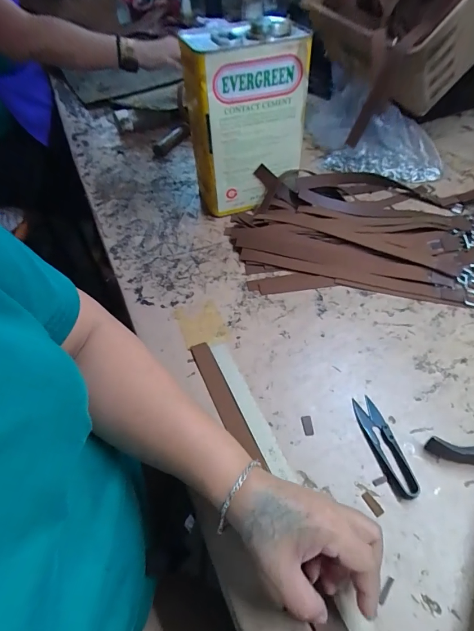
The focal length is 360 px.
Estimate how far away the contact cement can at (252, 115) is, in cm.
55.1
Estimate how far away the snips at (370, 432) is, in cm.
33.5
